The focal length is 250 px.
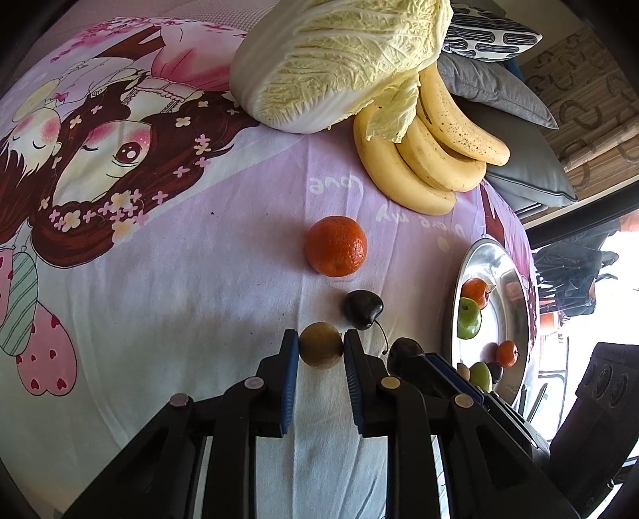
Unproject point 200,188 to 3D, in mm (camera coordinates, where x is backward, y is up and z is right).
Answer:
(-139, 56, -76)

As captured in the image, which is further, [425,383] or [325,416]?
[325,416]

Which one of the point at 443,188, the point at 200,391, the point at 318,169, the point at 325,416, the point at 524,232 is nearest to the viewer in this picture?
the point at 200,391

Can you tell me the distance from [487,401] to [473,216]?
26.7 centimetres

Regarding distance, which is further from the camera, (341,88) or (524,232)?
(524,232)

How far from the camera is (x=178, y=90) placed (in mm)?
140

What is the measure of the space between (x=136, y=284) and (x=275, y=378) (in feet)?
0.319

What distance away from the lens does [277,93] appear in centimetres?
12.9

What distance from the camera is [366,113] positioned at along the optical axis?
16.2cm

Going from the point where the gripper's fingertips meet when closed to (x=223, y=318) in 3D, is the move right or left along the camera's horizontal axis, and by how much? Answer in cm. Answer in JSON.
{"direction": "left", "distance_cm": 5.4}

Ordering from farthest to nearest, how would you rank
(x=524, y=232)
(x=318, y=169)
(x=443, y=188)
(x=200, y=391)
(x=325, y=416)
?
1. (x=524, y=232)
2. (x=443, y=188)
3. (x=318, y=169)
4. (x=325, y=416)
5. (x=200, y=391)

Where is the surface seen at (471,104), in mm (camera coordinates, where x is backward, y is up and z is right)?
(-395, 409, 369)

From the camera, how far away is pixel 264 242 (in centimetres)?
15.1

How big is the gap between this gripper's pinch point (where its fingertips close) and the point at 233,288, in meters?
0.056

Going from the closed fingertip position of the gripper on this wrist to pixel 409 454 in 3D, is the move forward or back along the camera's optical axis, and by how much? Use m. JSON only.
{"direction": "back", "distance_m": 0.084}

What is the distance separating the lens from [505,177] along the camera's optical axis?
36.3 centimetres

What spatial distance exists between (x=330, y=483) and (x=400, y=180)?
0.251 metres

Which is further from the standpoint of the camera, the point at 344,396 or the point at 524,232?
the point at 524,232

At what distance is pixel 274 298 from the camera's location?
0.147 meters

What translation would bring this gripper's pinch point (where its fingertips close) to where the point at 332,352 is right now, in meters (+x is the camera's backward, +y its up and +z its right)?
(0.014, -0.004, 0.007)

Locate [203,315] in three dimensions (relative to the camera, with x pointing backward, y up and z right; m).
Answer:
(-0.126, -0.023, -0.064)

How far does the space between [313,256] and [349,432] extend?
124 millimetres

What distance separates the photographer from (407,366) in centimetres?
12.9

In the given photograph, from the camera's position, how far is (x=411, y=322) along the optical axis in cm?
19.2

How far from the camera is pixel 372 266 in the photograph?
18.7cm

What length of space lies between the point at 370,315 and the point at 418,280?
0.076m

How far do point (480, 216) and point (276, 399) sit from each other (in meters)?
0.368
